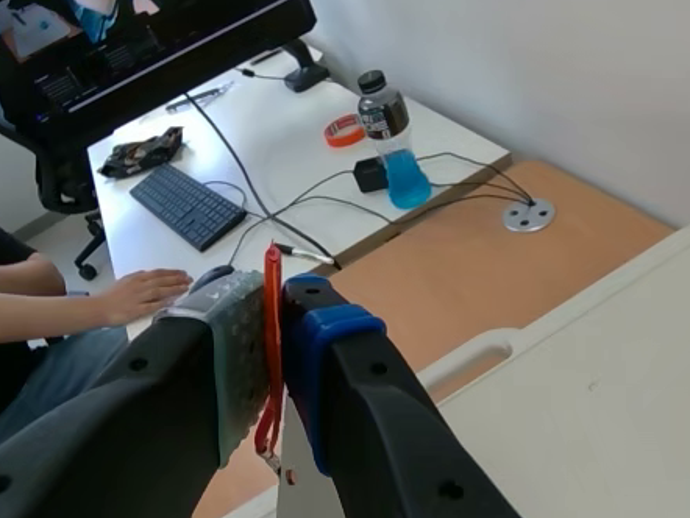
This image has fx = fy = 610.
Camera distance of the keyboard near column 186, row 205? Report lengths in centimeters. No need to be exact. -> 126 cm.
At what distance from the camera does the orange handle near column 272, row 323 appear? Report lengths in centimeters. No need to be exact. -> 12 cm.
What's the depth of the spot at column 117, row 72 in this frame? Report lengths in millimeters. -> 1224 mm.
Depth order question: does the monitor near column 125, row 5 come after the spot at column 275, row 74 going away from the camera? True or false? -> False.
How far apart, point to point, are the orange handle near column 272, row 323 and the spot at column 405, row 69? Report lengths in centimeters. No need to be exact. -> 123 cm.
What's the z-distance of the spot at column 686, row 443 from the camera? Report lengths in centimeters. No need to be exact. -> 37 cm.
